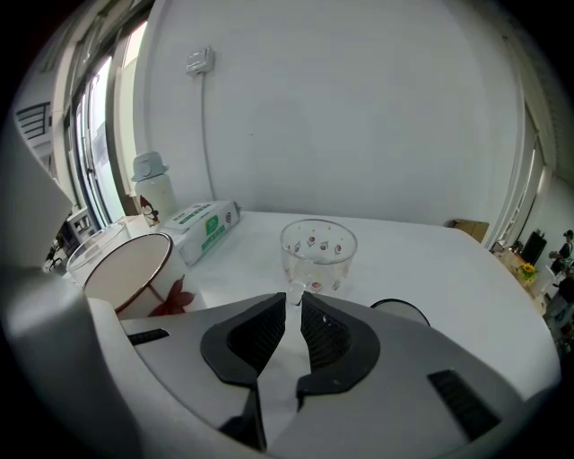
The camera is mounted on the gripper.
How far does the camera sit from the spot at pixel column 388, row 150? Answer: ~33.9 cm
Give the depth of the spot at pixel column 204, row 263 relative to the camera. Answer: ~18.4 cm
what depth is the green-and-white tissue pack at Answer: ~18.9 cm
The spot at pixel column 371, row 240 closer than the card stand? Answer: card stand not visible
